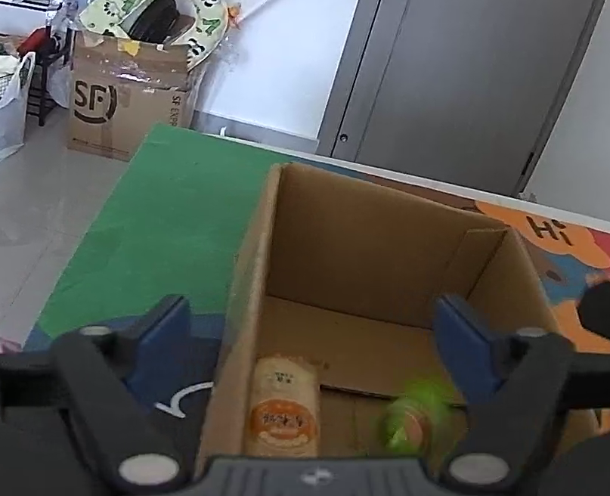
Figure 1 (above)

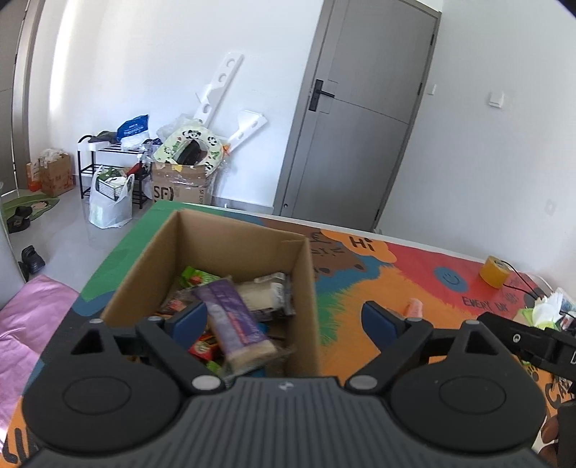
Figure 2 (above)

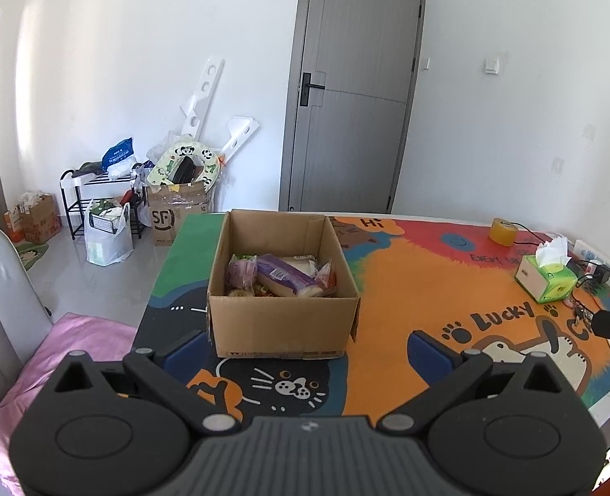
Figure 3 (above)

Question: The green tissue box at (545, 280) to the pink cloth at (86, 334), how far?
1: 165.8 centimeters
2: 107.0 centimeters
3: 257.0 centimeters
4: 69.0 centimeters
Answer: 2

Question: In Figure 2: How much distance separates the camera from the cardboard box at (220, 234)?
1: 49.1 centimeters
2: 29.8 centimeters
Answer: 2

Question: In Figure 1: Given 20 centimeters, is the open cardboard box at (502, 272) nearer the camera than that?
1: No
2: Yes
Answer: 1

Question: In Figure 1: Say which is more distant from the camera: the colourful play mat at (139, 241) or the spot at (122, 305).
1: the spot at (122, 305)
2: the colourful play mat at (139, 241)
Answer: 2

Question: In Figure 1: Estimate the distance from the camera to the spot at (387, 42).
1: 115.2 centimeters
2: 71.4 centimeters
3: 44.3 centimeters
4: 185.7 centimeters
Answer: 4

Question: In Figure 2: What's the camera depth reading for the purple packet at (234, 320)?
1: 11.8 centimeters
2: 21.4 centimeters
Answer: 2

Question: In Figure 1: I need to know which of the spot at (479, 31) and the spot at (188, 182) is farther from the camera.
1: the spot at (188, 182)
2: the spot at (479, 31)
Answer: 2

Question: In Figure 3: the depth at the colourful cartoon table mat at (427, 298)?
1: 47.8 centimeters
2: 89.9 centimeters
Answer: 1

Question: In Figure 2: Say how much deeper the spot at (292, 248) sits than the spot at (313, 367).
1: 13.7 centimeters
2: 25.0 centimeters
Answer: 1

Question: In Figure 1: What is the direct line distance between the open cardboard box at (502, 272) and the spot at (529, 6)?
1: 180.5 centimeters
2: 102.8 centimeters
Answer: 1

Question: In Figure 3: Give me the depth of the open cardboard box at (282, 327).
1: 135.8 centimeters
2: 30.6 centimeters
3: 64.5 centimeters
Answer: 2

